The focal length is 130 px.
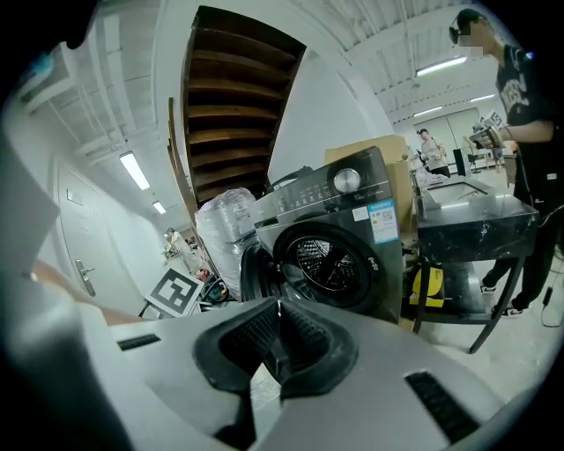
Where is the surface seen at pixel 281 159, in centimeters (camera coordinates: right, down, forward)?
(-1.2, -104.5, 185.9)

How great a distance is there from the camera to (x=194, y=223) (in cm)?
163.1

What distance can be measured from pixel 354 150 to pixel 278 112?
1365mm

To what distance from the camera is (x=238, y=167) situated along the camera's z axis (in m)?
1.80

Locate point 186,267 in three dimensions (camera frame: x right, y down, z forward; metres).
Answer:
(-2.675, 1.054, 3.175)

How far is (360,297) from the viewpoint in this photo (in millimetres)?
443

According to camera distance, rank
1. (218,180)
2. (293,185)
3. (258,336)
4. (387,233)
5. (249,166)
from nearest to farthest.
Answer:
(258,336) → (387,233) → (293,185) → (218,180) → (249,166)

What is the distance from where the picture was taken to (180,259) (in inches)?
119.17

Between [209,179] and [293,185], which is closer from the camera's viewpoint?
[293,185]

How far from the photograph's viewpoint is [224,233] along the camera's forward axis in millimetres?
1033

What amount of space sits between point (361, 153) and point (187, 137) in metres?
1.49

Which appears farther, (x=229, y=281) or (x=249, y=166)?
(x=249, y=166)

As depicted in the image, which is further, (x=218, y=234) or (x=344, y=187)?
(x=218, y=234)

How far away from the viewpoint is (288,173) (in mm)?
1893

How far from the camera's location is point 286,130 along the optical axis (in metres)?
1.56

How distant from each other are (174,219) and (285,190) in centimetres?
501.6

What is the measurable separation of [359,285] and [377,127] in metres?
1.63

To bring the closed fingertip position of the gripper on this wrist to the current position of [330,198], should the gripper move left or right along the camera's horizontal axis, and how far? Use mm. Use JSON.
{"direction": "right", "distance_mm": 146}

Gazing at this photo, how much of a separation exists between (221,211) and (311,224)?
832 mm

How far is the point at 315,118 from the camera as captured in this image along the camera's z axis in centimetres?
126.9

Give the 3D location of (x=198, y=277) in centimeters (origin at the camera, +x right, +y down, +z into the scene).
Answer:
(-101.6, 58.8, 141.3)

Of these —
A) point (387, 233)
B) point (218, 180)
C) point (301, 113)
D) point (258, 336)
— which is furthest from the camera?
point (218, 180)

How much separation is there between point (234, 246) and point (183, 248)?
11.236 feet

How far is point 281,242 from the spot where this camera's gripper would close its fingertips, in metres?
0.46

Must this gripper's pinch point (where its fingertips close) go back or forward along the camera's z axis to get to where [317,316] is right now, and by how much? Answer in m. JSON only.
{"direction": "back", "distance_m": 0.032}

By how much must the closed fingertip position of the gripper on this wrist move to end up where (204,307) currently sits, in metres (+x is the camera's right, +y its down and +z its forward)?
(-0.106, 0.061, 0.055)

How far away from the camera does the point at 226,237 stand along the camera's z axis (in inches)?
40.75
